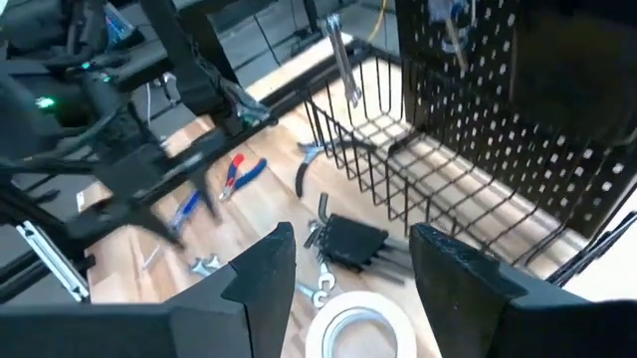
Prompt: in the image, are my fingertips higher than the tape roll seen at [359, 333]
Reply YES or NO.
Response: YES

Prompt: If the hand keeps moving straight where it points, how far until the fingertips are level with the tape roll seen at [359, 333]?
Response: 19.6 centimetres

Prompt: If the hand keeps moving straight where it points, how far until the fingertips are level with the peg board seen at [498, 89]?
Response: 26.0 centimetres

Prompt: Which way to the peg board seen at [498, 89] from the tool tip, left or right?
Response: Right

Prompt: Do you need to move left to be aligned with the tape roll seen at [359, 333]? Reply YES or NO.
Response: NO

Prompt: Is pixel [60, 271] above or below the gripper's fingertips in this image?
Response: Below

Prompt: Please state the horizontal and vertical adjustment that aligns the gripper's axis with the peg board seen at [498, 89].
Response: Right: 17.5 centimetres, up: 2.6 centimetres

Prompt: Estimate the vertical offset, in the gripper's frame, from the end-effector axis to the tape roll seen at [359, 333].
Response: Down: 24.7 centimetres

